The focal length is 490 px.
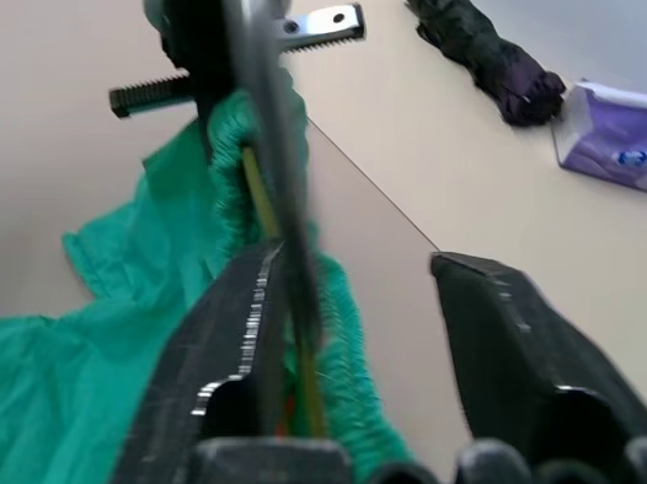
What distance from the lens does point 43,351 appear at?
0.278 m

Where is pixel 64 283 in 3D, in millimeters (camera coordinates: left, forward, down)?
(169, 319, 26)

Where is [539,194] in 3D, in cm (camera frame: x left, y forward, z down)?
(-21.7, 48.3, -4.8)

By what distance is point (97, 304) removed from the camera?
0.988ft

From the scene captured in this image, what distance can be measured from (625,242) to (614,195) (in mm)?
69

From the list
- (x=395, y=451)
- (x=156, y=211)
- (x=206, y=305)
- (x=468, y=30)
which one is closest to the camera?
(x=206, y=305)

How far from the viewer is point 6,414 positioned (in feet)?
0.841

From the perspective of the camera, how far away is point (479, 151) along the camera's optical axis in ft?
1.677

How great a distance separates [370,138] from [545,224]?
188 mm

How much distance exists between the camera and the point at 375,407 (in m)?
0.112

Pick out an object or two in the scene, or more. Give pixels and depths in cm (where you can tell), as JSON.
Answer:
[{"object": "wire", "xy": [256, 188]}, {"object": "dark folded umbrella", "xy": [482, 38], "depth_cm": 57.8}]

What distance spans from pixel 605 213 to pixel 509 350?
1.610 feet

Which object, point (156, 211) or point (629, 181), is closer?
point (156, 211)

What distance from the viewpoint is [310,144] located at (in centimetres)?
46.4

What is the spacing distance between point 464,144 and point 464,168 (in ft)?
0.136

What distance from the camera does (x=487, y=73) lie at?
0.565m

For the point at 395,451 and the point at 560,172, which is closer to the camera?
the point at 395,451

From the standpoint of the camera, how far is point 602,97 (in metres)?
0.496
